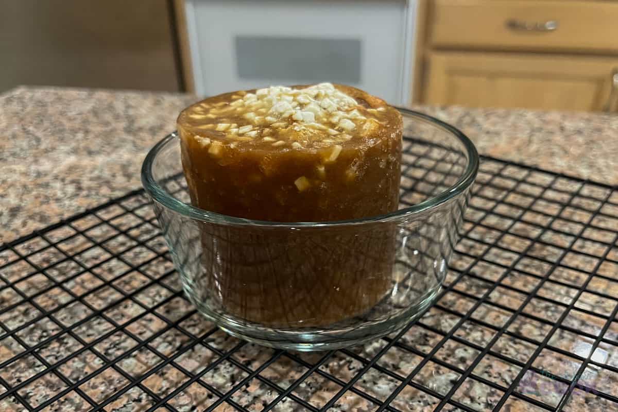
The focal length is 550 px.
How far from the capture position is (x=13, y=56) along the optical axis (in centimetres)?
207

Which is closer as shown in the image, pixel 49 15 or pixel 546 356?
pixel 546 356

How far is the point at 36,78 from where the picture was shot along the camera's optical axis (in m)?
2.15

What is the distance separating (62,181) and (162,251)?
26cm

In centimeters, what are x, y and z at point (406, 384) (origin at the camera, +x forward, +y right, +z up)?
(39, 7, -13)

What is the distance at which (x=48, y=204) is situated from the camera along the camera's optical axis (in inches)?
26.9

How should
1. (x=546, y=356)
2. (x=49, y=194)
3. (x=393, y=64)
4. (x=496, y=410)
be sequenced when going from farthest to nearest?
(x=393, y=64) → (x=49, y=194) → (x=546, y=356) → (x=496, y=410)

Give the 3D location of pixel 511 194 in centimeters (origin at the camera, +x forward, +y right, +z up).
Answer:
(68, 25, 1)

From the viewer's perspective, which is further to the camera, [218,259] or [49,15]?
[49,15]

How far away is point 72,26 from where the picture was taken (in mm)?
2021

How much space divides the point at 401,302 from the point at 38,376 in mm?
288

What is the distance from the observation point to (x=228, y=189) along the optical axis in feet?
1.36

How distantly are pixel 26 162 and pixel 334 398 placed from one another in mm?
634

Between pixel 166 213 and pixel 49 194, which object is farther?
pixel 49 194

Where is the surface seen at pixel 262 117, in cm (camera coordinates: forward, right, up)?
(44, -4, 7)

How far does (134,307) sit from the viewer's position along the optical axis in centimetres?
50

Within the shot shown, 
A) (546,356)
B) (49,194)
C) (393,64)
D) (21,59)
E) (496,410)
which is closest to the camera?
(496,410)

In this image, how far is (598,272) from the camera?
532 millimetres

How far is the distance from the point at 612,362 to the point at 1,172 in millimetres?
770

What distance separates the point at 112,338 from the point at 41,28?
1937 millimetres

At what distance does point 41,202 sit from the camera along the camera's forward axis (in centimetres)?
69

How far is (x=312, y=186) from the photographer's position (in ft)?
1.30

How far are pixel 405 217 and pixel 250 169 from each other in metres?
0.12
